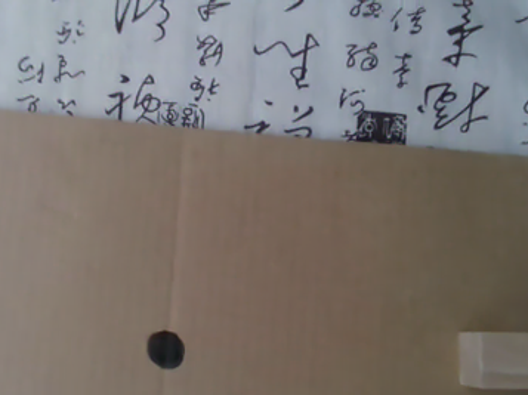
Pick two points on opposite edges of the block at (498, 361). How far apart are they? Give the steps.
Real size ≈ 2.9 cm
Opposite edges: (498, 333), (498, 388)
Apparent size = 388 − 333 = 55 px
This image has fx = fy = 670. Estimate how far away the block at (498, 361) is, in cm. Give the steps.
Depth = focal length × real size / apparent size = 670 × 2.9 / 55 = 35.3 cm
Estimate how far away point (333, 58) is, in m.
0.406
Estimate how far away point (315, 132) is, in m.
0.402
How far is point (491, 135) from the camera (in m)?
0.405
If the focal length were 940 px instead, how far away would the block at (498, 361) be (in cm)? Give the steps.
Depth = focal length × real size / apparent size = 940 × 2.9 / 55 = 49.6 cm
